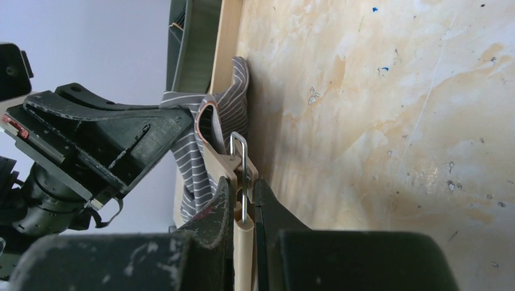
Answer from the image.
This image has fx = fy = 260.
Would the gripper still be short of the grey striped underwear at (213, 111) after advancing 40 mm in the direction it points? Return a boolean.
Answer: true
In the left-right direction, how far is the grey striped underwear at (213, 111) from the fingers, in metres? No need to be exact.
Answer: 0.03 to the left
